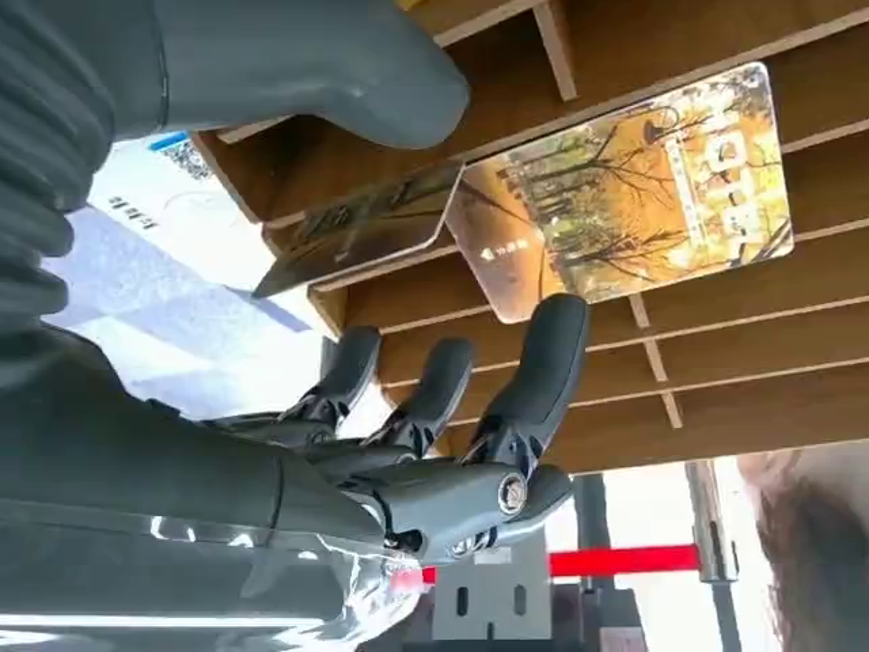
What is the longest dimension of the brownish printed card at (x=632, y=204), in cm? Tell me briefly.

I'd put the brownish printed card at (x=632, y=204) at 8.8 centimetres.

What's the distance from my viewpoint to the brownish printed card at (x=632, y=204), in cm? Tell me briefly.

About 16.0 centimetres from the camera.

